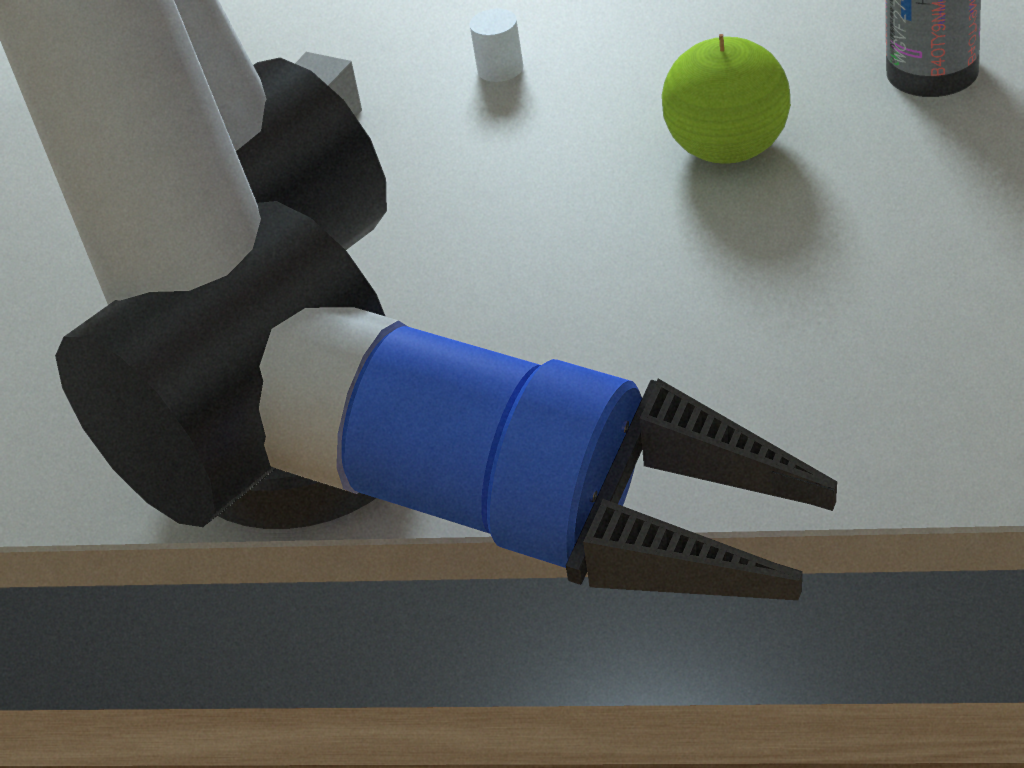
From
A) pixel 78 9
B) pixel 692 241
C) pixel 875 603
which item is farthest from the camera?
pixel 875 603

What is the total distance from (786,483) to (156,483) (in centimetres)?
25.9

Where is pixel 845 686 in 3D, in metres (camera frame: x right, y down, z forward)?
(0.285, 0.258, 1.776)

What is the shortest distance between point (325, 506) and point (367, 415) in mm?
209

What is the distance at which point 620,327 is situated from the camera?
43.52 inches

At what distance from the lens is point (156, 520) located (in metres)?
1.043

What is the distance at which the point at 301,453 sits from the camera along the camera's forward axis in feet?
2.722

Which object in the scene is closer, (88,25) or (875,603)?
(88,25)

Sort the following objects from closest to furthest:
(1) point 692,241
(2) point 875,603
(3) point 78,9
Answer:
(3) point 78,9 < (1) point 692,241 < (2) point 875,603

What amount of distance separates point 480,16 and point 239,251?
0.483 m

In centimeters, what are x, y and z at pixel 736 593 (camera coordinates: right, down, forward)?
(8.6, 8.0, 79.4)

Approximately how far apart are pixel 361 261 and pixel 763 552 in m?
0.314

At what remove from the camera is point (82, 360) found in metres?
0.839

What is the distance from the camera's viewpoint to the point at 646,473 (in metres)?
1.022

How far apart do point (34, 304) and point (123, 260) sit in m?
0.365

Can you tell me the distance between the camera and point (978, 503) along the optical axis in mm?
979

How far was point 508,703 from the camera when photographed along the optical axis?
1810mm

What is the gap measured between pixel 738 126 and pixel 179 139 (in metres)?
0.412

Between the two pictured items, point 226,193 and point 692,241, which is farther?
point 692,241

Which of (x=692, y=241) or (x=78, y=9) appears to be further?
(x=692, y=241)

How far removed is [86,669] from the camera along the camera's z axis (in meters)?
1.903

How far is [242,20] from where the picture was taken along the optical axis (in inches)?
54.52

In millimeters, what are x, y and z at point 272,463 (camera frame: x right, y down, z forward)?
(-97, 32, 847)
